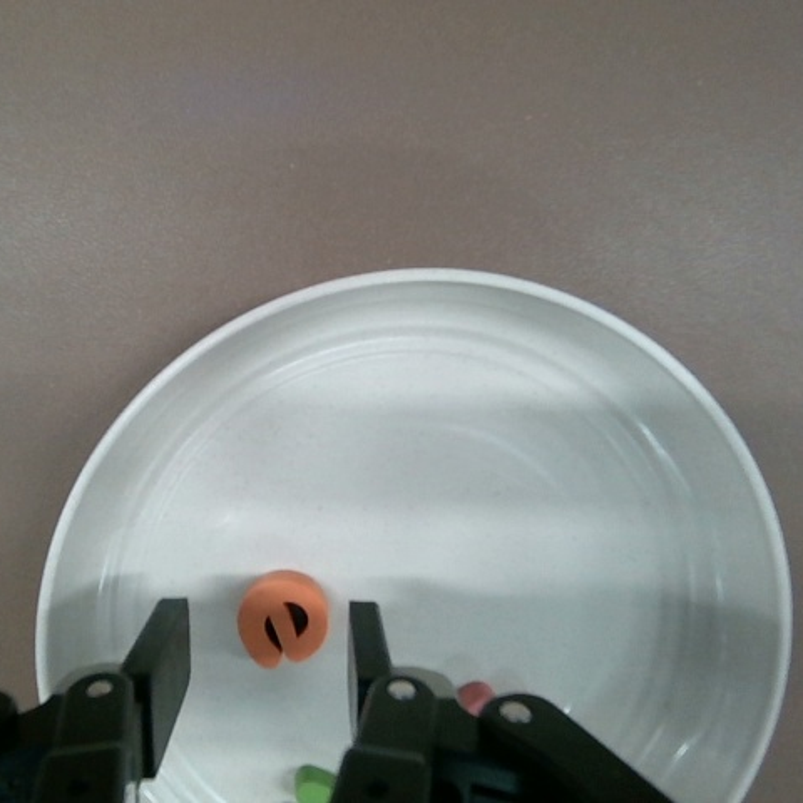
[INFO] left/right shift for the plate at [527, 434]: Right by 7.2 centimeters.
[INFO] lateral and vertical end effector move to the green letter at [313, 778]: Right by 1.1 centimeters, down by 5.4 centimeters.
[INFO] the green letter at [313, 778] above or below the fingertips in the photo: Below.
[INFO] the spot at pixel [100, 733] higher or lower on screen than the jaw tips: Lower.
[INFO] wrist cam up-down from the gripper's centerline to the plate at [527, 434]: Up by 4.9 centimeters.
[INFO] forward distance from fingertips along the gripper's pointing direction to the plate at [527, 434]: 2.4 centimeters.
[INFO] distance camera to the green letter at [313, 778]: 19.0 centimeters.
